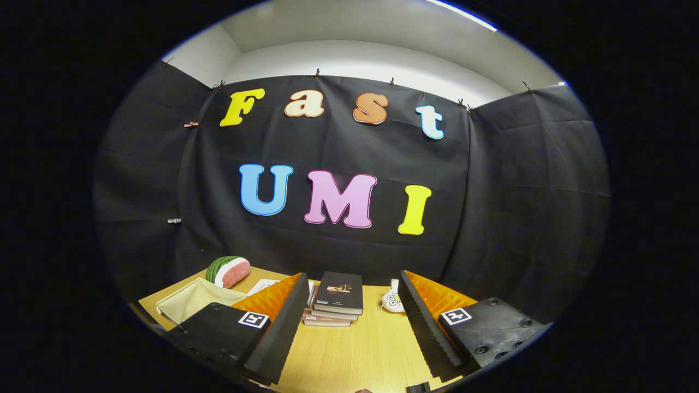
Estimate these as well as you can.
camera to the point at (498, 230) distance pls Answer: The depth at the point at (498, 230) is 74.1 cm.
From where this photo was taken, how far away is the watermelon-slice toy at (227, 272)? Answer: The distance from the camera to the watermelon-slice toy at (227, 272) is 56.9 cm.
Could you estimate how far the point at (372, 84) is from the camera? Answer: The photo places the point at (372, 84) at a depth of 90.4 cm.
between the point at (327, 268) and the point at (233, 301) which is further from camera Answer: Between the point at (233, 301) and the point at (327, 268), the one that lies farther from the camera is the point at (327, 268).
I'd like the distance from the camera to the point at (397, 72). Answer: The depth of the point at (397, 72) is 91.0 cm.
